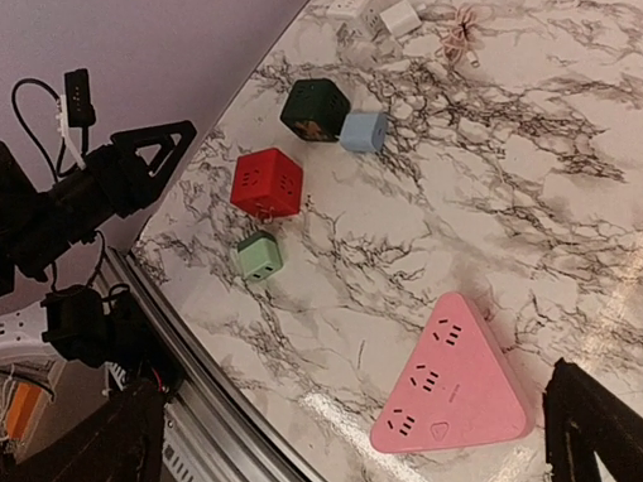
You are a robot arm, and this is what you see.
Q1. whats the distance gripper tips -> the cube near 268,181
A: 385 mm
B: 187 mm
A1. A

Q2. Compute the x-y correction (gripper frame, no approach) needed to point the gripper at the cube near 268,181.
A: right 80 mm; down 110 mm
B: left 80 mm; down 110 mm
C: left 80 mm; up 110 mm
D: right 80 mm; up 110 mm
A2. B

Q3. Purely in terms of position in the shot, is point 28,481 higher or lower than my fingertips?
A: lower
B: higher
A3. A

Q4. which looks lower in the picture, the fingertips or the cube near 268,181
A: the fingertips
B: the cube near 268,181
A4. A

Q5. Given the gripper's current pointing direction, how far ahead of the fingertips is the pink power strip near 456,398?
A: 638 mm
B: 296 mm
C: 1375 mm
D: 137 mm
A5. D

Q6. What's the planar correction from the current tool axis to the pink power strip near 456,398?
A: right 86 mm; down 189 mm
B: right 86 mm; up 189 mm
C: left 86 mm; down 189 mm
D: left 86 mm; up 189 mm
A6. A

